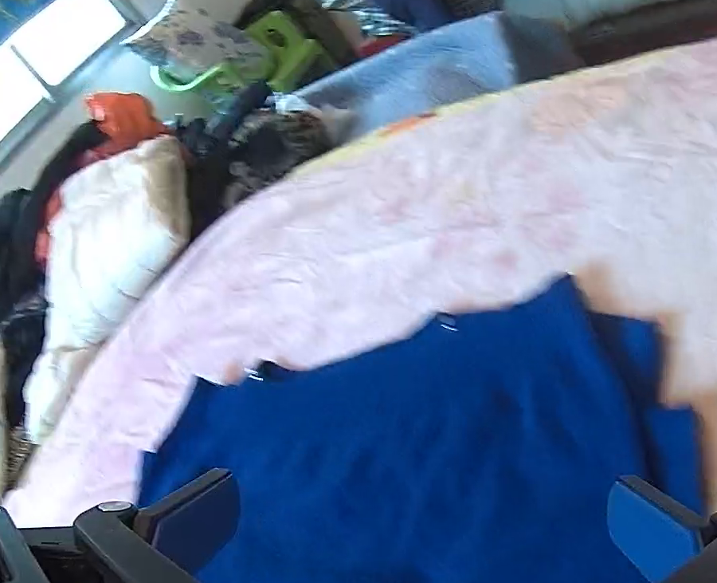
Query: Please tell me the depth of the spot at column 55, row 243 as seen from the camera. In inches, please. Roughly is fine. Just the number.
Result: 35
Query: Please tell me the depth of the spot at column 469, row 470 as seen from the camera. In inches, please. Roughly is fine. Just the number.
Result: 12
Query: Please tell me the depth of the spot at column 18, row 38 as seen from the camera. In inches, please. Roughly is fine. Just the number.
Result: 77
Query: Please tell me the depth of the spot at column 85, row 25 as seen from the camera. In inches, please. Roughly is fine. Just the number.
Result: 85
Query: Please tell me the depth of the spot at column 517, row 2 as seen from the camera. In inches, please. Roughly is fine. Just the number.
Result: 60
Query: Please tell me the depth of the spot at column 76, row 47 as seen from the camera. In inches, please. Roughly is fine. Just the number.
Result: 84
